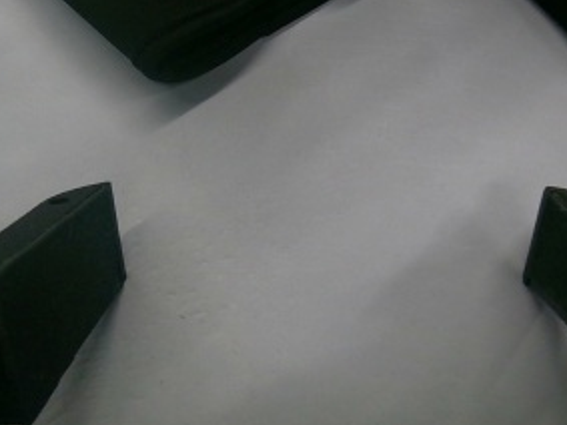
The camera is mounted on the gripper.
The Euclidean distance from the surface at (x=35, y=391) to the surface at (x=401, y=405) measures 65 mm.
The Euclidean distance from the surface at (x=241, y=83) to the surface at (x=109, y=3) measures 41 mm.
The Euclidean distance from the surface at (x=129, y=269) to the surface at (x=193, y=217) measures 18 mm.
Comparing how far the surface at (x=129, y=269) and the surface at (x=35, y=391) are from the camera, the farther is the surface at (x=129, y=269).
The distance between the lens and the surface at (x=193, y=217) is 104 mm.
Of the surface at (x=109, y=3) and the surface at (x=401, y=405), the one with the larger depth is the surface at (x=109, y=3).
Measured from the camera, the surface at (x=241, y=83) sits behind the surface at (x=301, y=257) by 20 mm.
